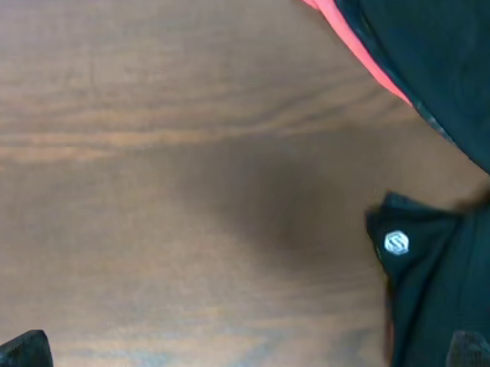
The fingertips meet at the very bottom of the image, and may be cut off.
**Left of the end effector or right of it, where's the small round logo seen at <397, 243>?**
Right

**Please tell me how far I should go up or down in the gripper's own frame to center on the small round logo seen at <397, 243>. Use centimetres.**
Down: 8.3 cm

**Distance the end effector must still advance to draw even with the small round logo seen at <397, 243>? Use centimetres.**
21.4 cm

